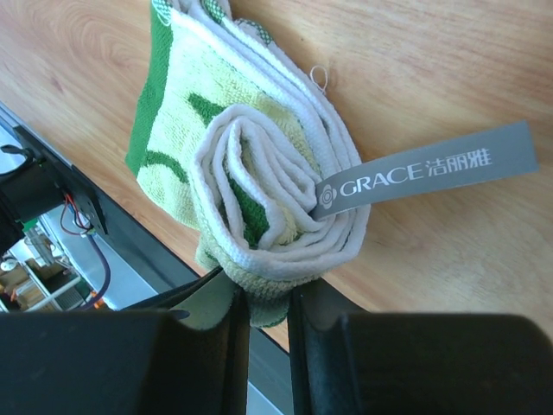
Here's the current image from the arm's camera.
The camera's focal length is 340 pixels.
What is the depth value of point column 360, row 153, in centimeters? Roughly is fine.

12 centimeters.

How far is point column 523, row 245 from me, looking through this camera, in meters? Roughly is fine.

0.10 meters.

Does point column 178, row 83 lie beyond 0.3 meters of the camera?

No.

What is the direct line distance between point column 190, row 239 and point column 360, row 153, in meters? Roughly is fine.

0.18 meters.

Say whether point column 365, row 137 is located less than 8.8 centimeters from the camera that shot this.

No.

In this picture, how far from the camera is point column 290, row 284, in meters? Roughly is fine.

0.10 meters.

